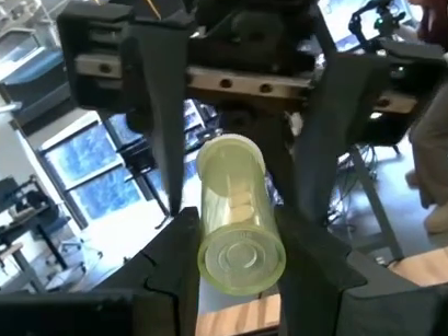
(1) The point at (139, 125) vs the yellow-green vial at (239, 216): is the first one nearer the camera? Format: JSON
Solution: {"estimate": false}
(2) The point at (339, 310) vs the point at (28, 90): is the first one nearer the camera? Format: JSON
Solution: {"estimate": true}
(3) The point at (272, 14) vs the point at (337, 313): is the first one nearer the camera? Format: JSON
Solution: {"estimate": false}
